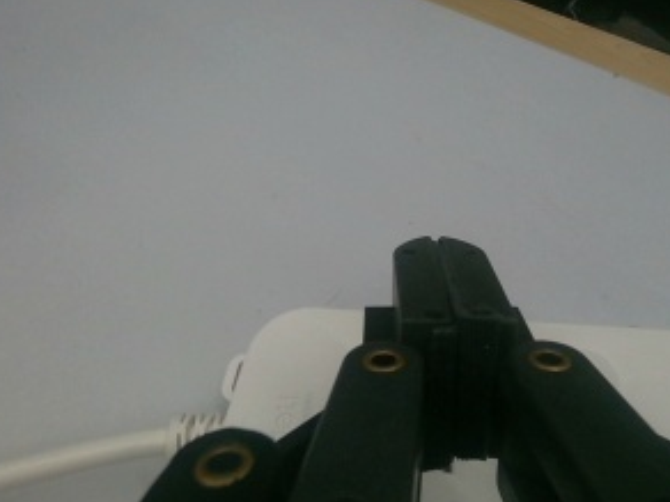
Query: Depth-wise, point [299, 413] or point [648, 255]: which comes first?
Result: point [299, 413]
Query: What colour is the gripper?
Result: Black, with brass-coloured rings
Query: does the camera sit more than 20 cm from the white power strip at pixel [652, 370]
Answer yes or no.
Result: no
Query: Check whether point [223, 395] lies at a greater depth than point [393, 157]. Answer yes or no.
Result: no
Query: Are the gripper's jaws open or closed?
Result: Closed
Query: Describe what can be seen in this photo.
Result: A robot gripper reaches in from the bottom of the view, in front of what looks like a power strip with a cable running off to the left. Behind them is a plain, mostly empty surface, with a strip of wood across the top right corner.
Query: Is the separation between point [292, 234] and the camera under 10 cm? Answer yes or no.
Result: no
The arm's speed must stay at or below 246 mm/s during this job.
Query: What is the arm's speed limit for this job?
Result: The speed limit is 246 mm/s.
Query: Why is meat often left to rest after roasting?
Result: Resting helps the meat hold on to its juices when it is cut.
